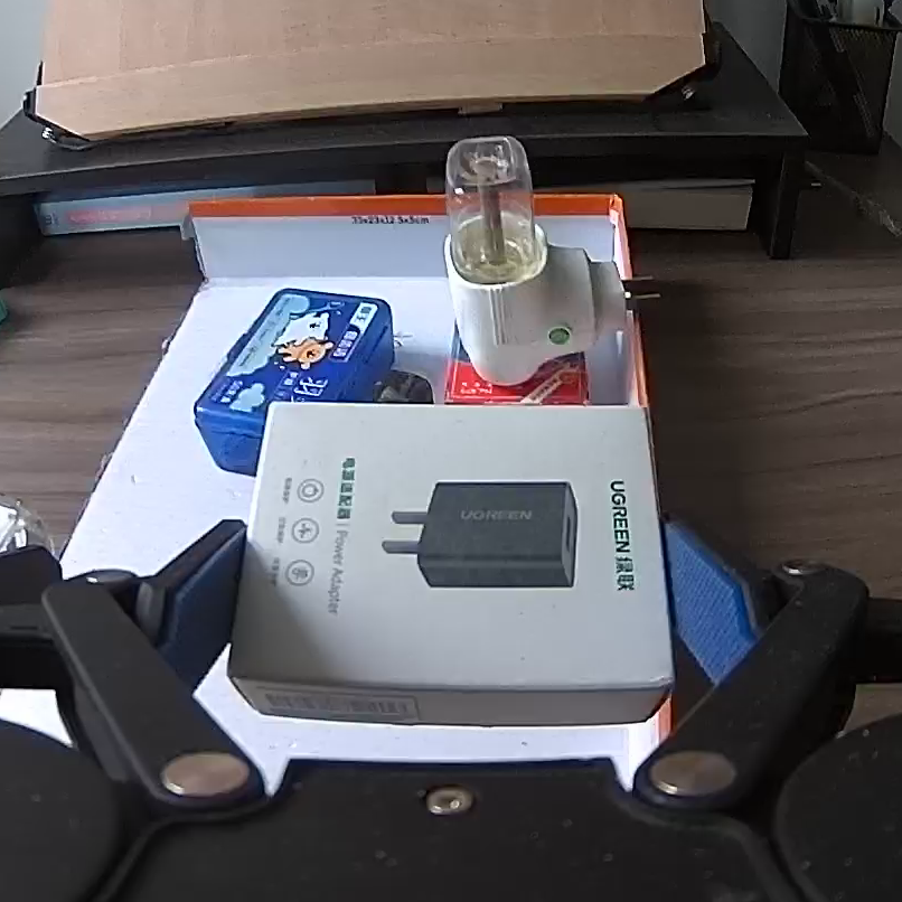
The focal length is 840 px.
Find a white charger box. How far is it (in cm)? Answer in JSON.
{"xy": [457, 557], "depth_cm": 12.8}
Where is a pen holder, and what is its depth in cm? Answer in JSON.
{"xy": [834, 74], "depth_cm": 51.3}
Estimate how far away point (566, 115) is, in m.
0.427
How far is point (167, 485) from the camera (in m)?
0.341
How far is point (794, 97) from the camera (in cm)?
55.0
